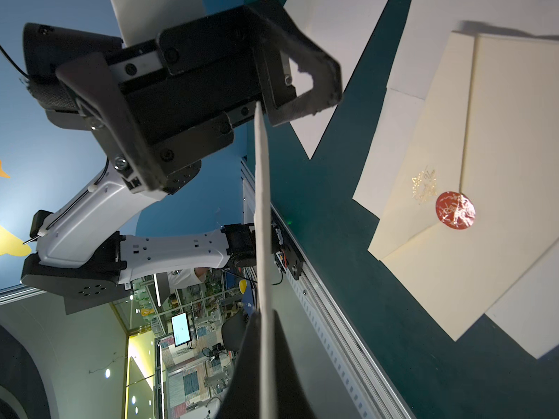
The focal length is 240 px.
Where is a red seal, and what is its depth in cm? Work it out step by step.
Position in the image: (455, 211)
Edges: (451, 227), (459, 193)
Size in the image = √((459 - 451)² + (227 - 193)²) = 35 px
Actual size ≈ 2.8 cm
Depth = focal length × actual size / size in the image = 240 × 2.8 / 35 = 19.2 cm
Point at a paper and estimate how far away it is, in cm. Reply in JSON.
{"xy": [338, 20], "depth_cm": 27.8}
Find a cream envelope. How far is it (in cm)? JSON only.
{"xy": [505, 142], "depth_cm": 15.8}
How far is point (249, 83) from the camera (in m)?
0.146
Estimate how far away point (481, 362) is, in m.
0.201
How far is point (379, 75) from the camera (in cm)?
24.3
